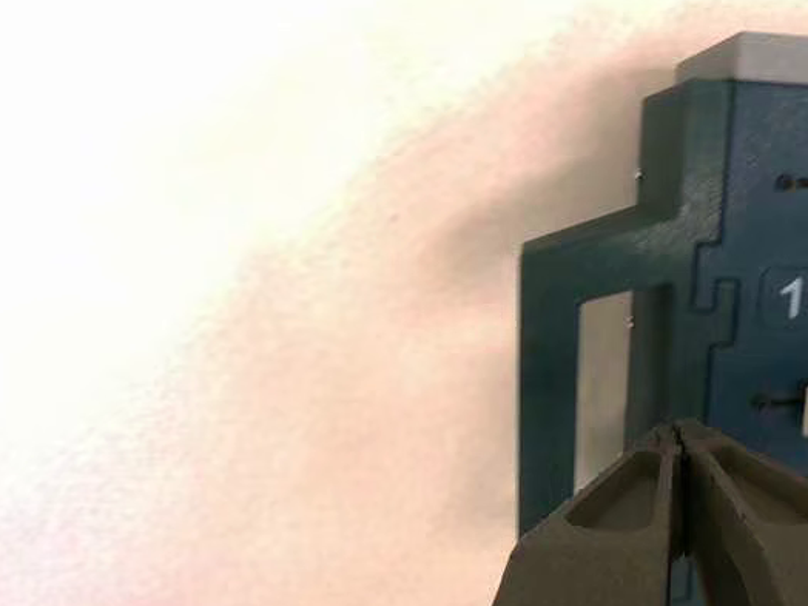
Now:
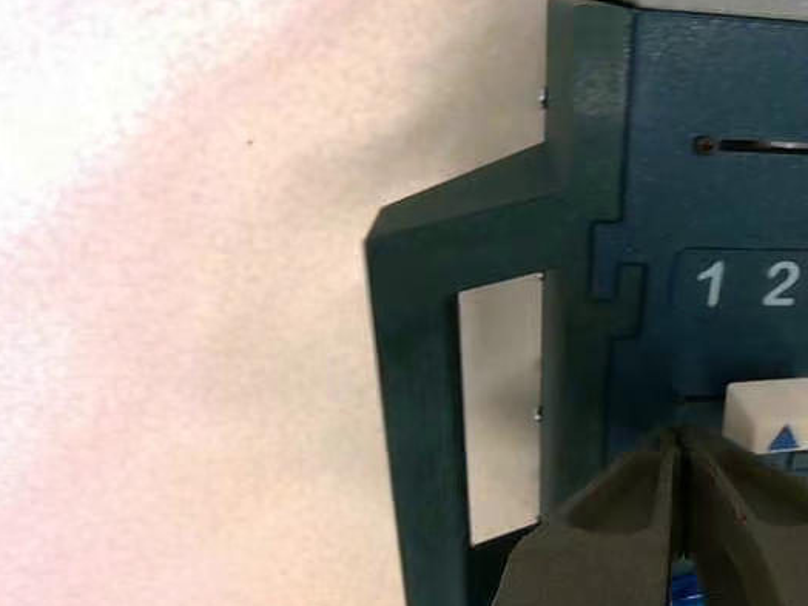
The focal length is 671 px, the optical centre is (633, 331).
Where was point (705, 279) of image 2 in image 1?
[786, 294]
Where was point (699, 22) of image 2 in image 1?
[780, 90]
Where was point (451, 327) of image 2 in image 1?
[581, 332]
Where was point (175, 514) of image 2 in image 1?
[283, 559]
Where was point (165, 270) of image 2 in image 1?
[311, 326]
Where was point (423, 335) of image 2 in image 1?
[559, 337]
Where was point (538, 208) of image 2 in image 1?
[657, 232]
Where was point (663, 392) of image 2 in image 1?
[753, 395]
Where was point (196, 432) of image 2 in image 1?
[314, 477]
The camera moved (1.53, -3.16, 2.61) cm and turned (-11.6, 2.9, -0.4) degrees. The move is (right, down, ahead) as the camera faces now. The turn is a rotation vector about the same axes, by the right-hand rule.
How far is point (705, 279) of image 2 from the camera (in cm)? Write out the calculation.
Same point in image 1: (786, 294)
Lens distortion: small
Corrected for the turn = (786, 294) rotated by (11.6, -2.9, 0.4) degrees = (756, 156)
Parallax in y = 156 - 279 = -123 px
Pixels from centre = 156 - 331 = -175 px
Depth = (focal length × move down - pixels from centre × move ahead) / parallax = (671 × (-3.16) - (-175) × 2.61) / (-123) = (-2120.36 - (-456.75)) / (-123) = -1663.61 / (-123) = 13.5 cm
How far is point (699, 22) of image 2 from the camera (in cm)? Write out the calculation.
Same point in image 1: (780, 90)
Lens distortion: small
Corrected for the turn = (780, 90) rotated by (11.6, -2.9, 0.4) degrees = (760, -73)
Parallax in y = -73 - 22 = -95 px
Pixels from centre = -73 - 331 = -404 px
Depth = (focal length × move down - pixels from centre × move ahead) / parallax = (671 × (-3.16) - (-404) × 2.61) / (-95) = (-2120.36 - (-1054.44)) / (-95) = -1065.92 / (-95) = 11.2 cm
